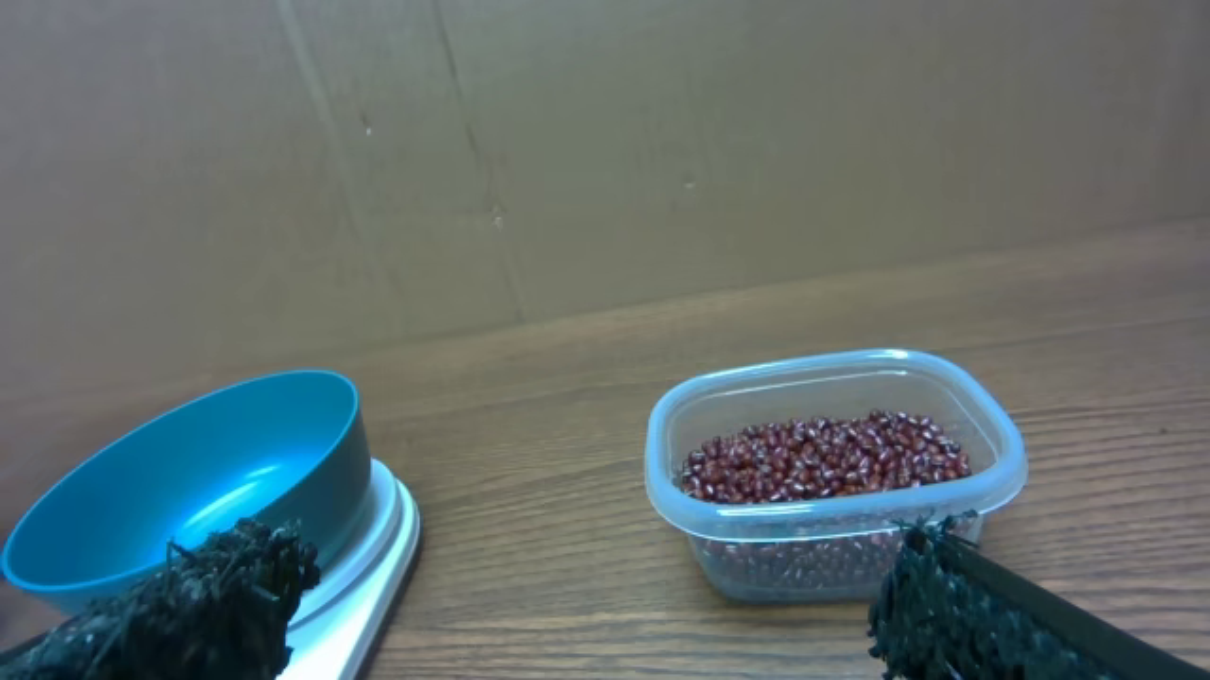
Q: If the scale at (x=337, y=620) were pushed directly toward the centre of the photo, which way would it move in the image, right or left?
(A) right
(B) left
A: A
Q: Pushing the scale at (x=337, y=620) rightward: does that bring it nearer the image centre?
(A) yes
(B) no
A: A
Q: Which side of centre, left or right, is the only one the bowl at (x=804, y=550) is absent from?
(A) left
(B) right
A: A
